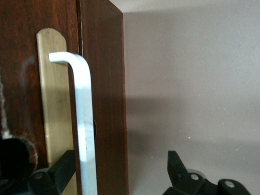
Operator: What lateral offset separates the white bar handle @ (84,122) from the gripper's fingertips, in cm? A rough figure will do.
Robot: 3cm left
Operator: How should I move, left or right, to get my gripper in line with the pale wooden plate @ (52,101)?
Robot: Left
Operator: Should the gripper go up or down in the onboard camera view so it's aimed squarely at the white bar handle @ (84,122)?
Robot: Up
